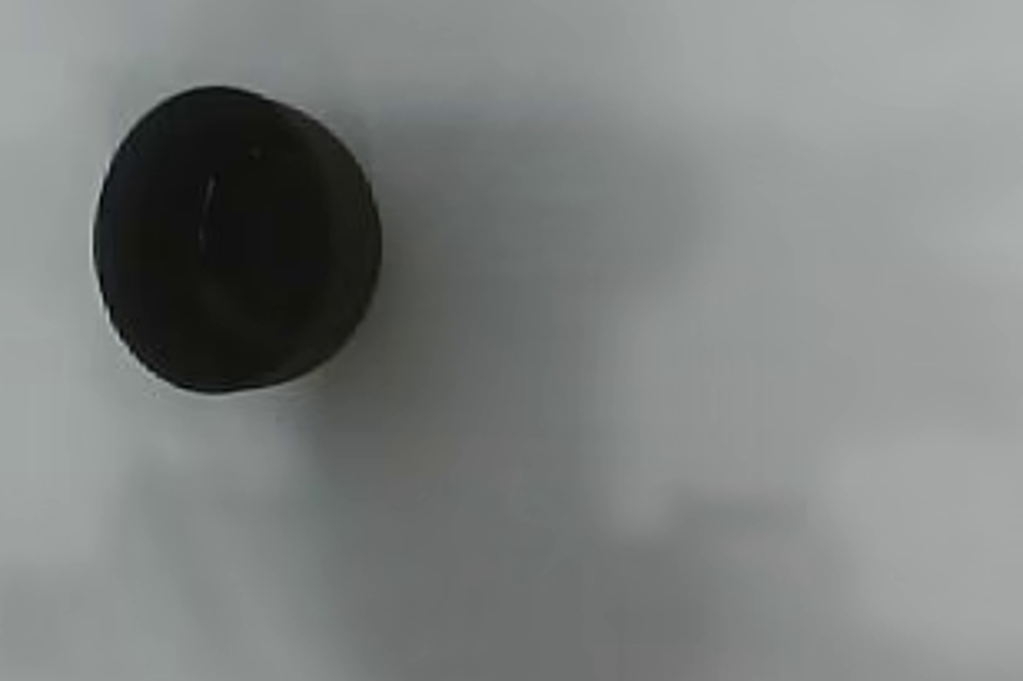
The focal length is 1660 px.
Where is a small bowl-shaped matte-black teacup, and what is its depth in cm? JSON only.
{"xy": [237, 230], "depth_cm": 28.9}
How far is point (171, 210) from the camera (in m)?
0.284
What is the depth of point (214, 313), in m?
0.290
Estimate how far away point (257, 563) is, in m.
0.318
